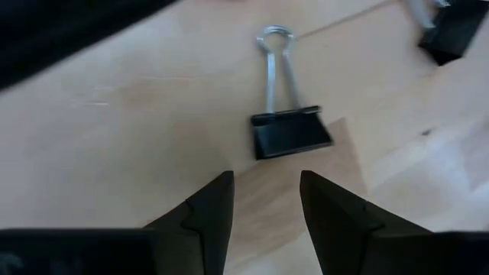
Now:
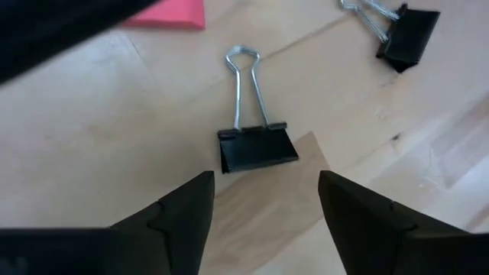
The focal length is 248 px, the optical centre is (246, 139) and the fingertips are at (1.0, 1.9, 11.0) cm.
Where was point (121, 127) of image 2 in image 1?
[151, 95]
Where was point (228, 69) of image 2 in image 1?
[260, 49]
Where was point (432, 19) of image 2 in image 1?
[482, 10]
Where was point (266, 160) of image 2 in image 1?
[297, 147]
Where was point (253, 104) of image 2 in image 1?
[285, 86]
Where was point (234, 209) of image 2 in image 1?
[259, 188]
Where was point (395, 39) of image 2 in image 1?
[442, 28]
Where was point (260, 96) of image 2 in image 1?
[293, 79]
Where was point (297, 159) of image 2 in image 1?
[328, 144]
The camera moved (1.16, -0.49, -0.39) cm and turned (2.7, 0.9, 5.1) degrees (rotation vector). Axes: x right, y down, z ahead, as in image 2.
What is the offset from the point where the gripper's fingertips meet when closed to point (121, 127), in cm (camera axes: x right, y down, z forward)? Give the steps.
Match in image 1: (151, 95)
Lens distortion: small
Corrected for the turn = (151, 95) rotated by (-2.7, -0.9, -5.1) degrees = (144, 115)
Parallax in x = 144 - 121 = 23 px
Pixels from centre = 144 - 246 = -102 px
Depth = (focal length × move right - pixels from centre × move ahead) / parallax = (248 × 1.16 - (-102) × (-0.39)) / 23 = (287.68 - 39.78) / 23 = 247.9 / 23 = 10.8 cm
Right of the camera = (x - centre x) × depth / focal length = (121 - 246) × 10.8 / 248 = -5.4 cm
Down from the camera = (y - centre y) × depth / focal length = (127 - 139) × 10.8 / 248 = -0.5 cm
From the fingertips = (right, down, depth) - fingertips = (-5.4, -0.5, 10.8) - (1.0, 1.9, 11.0) = (-6.4, -2.4, -0.2) cm
Is that point where the fingertips would close? no
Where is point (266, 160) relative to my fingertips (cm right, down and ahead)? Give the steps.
Match in image 1: (297, 147)
Lens distortion: small
Corrected for the turn = (297, 147) rotated by (-2.7, -0.9, -5.1) degrees = (294, 154)
Parallax in x = 294 - 266 = 28 px
Pixels from centre = 294 - 246 = 48 px
Depth = (focal length × move right - pixels from centre × move ahead) / parallax = (248 × 1.16 - 48 × (-0.39)) / 28 = (287.68 - (-18.72)) / 28 = 306.4 / 28 = 10.9 cm
Right of the camera = (x - centre x) × depth / focal length = (266 - 246) × 10.9 / 248 = 0.9 cm
Down from the camera = (y - centre y) × depth / focal length = (160 - 139) × 10.9 / 248 = 0.9 cm
From the fingertips = (right, down, depth) - fingertips = (0.9, 0.9, 10.9) - (1.0, 1.9, 11.0) = (-0.1, -1.0, -0.1) cm
Is that point where the fingertips would close? yes
